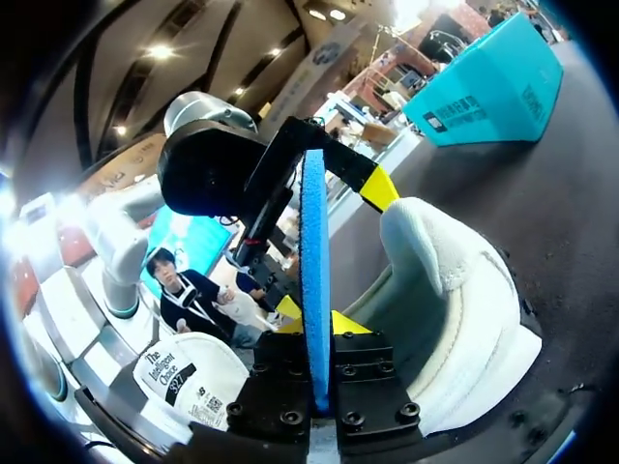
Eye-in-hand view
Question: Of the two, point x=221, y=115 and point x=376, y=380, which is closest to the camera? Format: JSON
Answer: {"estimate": "point x=376, y=380"}

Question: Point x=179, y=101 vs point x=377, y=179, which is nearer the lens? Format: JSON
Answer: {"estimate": "point x=377, y=179"}

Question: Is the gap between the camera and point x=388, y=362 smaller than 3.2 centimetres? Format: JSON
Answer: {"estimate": false}

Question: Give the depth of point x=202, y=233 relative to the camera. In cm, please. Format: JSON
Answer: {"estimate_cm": 130.6}

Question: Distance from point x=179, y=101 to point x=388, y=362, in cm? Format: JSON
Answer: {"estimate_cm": 35.2}

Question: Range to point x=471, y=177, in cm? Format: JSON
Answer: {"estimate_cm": 24.0}

